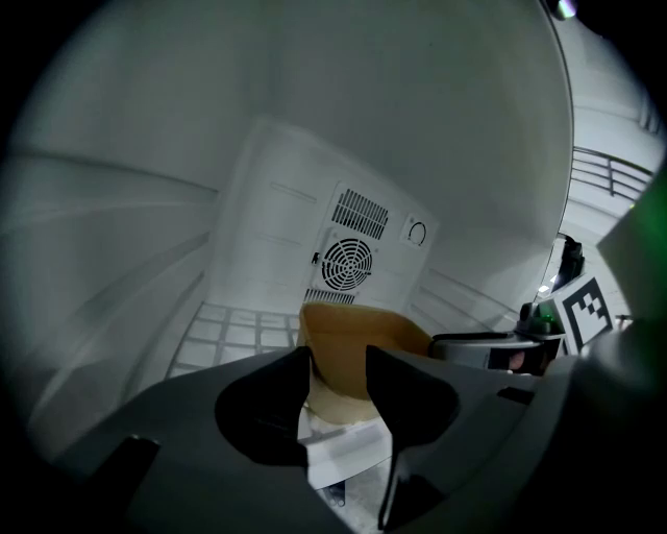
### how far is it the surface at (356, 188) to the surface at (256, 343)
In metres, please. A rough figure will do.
0.22

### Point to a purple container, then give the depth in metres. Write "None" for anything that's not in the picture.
None

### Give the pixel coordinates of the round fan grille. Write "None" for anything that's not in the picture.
(346, 264)

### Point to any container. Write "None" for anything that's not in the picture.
(354, 335)

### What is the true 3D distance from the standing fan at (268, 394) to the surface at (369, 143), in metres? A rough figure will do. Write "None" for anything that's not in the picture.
None

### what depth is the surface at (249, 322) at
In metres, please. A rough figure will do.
0.17

